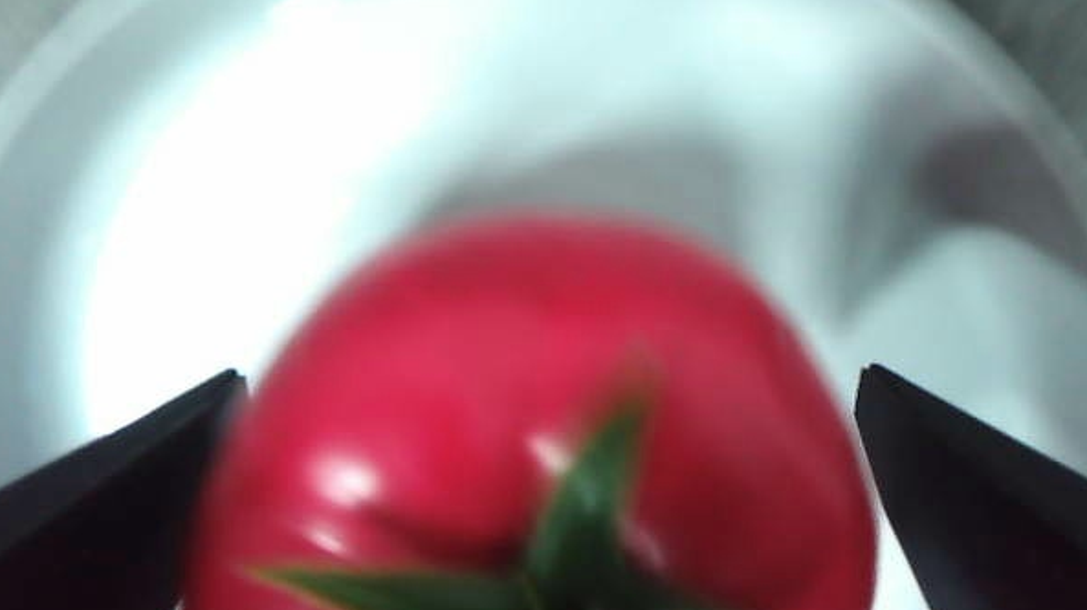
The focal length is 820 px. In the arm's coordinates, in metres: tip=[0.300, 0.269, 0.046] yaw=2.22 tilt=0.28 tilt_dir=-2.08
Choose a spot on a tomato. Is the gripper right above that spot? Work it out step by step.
Tomato: at (417, 425)
Where the gripper would land: (558, 393)
Error right in the image ≈ -0.011 m
Error up in the image ≈ 0.009 m (as if seen from straight overhead; perspective puts the point's pixel below the landing spot)
Image right, in the arm's axes = (cos(yaw), sin(yaw)) = (cos(2.22), sin(2.22)) = (-0.605, 0.797)
Image up, in the arm's axes = (-sin(yaw), cos(yaw)) = (-0.797, -0.605)
Move = error right × image right + error up × image up = -0.011 × (-0.605, 0.797) + 0.009 × (-0.797, -0.605) = (-0.001, -0.014) m
Target = tip + move = (0.300, 0.269) + (-0.001, -0.014) = (0.299, 0.255) m
Length of the move = √((-0.001)² + (-0.014)²) = 0.014 m
Lined up (within 0.02 m)? 0.014 < 0.02, so yes
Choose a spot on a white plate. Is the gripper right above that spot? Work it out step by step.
White plate: at (384, 46)
Where the gripper would land: (558, 393)
Error right in the image ≈ -0.028 m
Error up in the image ≈ 0.051 m
Image right, in the arm's axes = (cos(yaw), sin(yaw)) = (cos(2.22), sin(2.22)) = (-0.605, 0.797)
Image up, in the arm's axes = (-sin(yaw), cos(yaw)) = (-0.797, -0.605)
Move = error right × image right + error up × image up = -0.028 × (-0.605, 0.797) + 0.051 × (-0.797, -0.605) = (-0.024, -0.053) m
Target = tip + move = (0.300, 0.269) + (-0.024, -0.053) = (0.276, 0.216) m
Length of the move = √((-0.024)² + (-0.053)²) = 0.058 m
Lined up (within 0.02 m)? 0.058 ≥ 0.02, so no
